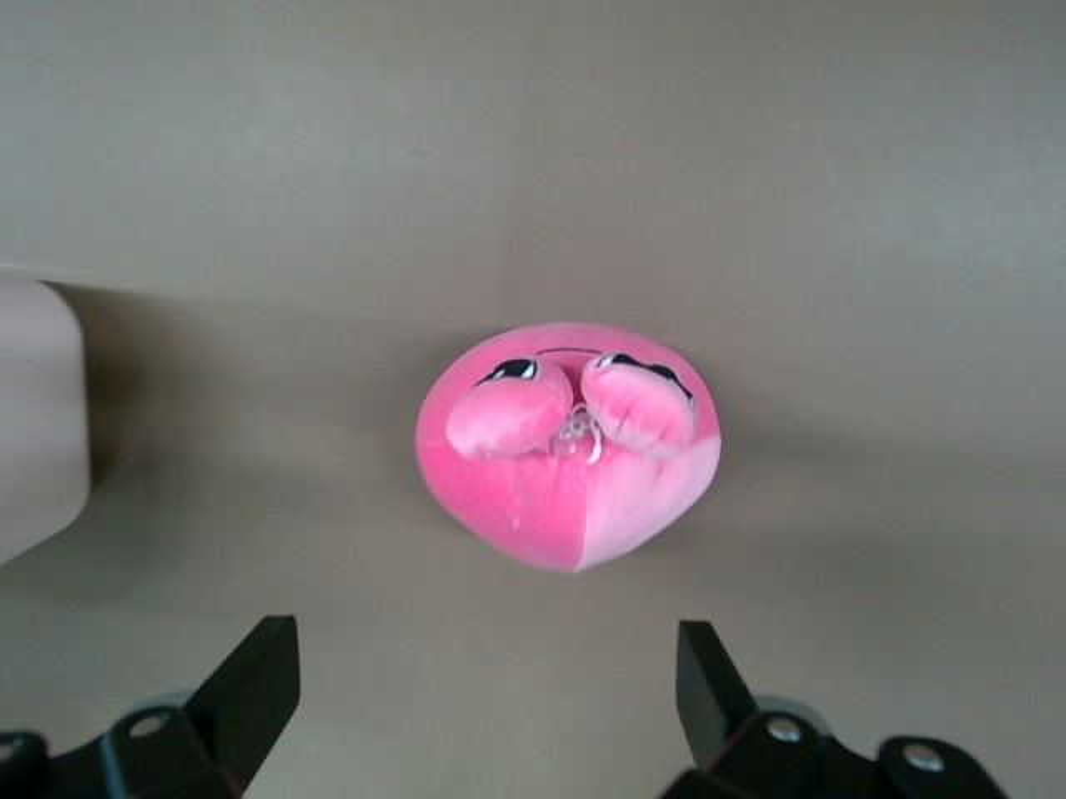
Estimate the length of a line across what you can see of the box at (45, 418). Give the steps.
Physical size ≈ 17.7 cm
Endpoints: (45, 285), (45, 538)
Apparent size = 538 - 285 = 253 px
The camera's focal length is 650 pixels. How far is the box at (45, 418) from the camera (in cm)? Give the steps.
Depth = focal length · physical size / apparent size = 650 · 17.7 / 253 = 45.5 cm
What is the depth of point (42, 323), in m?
0.43
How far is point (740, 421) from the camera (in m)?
0.45
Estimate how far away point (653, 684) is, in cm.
49.6
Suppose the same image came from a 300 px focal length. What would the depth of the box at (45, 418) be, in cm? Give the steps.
Depth = focal length · physical size / apparent size = 300 · 17.7 / 253 = 21.0 cm
